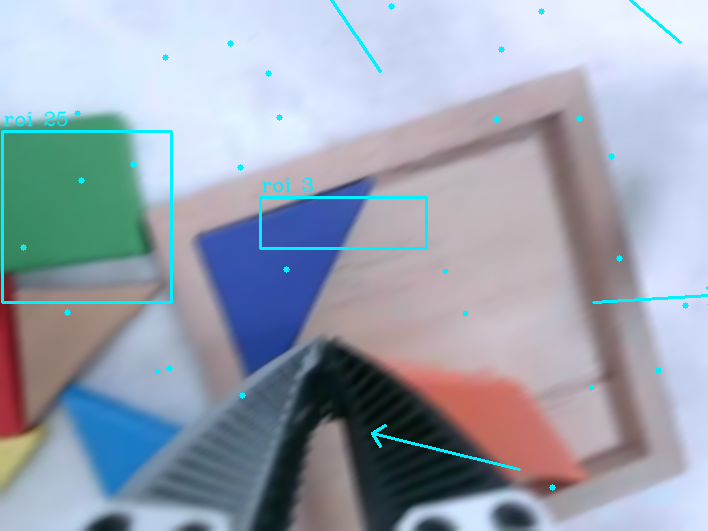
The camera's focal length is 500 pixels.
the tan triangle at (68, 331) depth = 12.7 cm
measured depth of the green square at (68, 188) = 12.3 cm
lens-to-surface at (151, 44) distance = 13.0 cm
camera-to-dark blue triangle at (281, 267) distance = 13.0 cm
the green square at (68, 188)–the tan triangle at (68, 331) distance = 3.6 cm
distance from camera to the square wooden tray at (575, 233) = 14.0 cm
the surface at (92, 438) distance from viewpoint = 13.0 cm
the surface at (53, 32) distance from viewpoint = 12.8 cm
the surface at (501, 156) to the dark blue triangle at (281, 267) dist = 6.6 cm
